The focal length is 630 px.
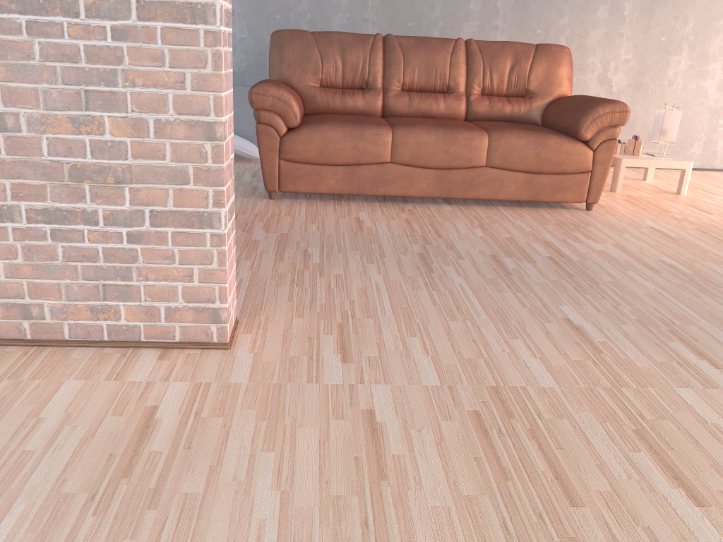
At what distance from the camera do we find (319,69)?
408 centimetres

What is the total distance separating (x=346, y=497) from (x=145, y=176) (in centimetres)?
98

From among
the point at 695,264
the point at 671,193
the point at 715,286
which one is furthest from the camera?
the point at 671,193

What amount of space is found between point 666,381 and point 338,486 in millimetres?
1057

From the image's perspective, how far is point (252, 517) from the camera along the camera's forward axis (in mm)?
1192

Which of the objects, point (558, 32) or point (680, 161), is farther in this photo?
point (558, 32)

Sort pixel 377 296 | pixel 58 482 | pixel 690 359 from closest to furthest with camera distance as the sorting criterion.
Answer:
pixel 58 482
pixel 690 359
pixel 377 296

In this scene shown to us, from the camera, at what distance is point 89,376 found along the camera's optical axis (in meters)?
1.65

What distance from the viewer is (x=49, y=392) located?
1.57m

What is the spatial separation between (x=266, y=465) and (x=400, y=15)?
4411mm

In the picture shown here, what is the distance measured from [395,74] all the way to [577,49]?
6.36 ft

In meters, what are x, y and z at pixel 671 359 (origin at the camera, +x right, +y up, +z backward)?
(0.96, -0.27, -1.93)

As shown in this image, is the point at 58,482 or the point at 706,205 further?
the point at 706,205

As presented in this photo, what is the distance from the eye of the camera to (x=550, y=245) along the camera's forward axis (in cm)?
306

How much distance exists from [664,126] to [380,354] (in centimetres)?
356

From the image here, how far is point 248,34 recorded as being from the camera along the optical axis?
4951mm

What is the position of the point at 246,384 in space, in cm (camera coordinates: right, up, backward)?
(-31, -30, -166)

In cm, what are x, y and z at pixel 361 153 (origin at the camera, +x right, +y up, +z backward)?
(0, 67, -356)

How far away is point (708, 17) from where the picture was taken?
5.13 metres

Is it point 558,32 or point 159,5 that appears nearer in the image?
point 159,5

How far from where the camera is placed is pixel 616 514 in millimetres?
1251

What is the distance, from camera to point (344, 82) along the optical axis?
4.13 meters

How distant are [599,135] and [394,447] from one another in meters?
2.83
